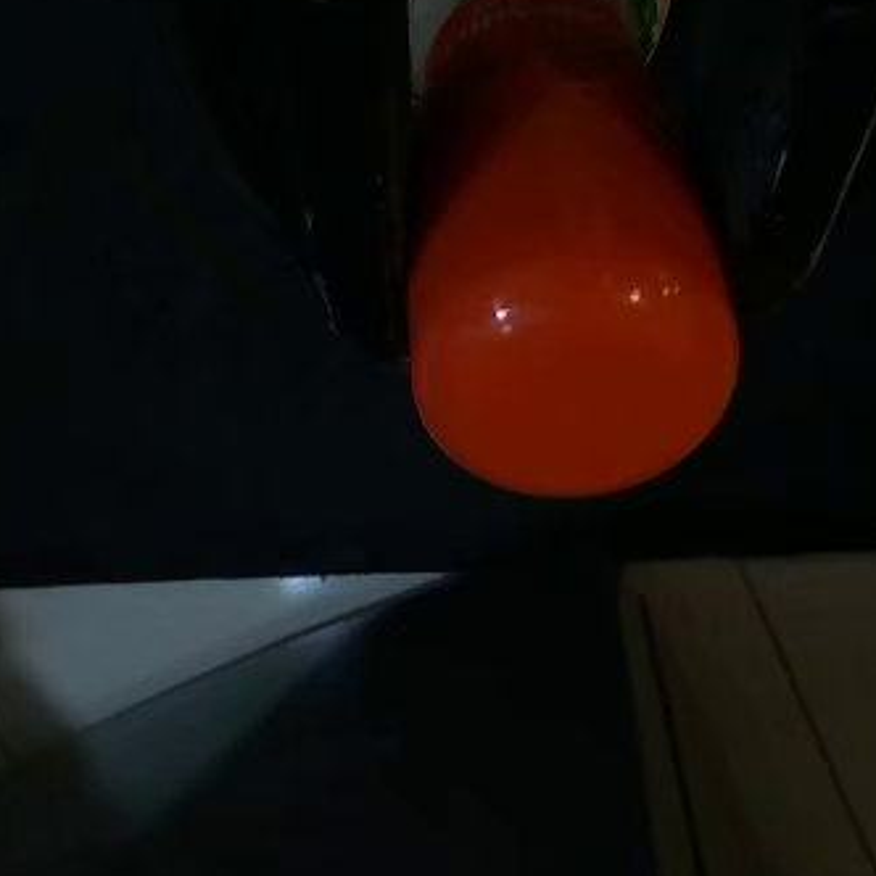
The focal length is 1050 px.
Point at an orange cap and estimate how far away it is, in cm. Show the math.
Position in the image: (568, 302)
Edge pixels: (418, 257), (716, 257)
Size in the image = 716 − 418 = 298 px
Actual size ≈ 2.2 cm
Depth = focal length × actual size ÷ size in the image = 1050 × 2.2 ÷ 298 = 7.8 cm
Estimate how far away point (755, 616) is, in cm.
79.5
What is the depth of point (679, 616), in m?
0.796
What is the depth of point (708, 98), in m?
0.074
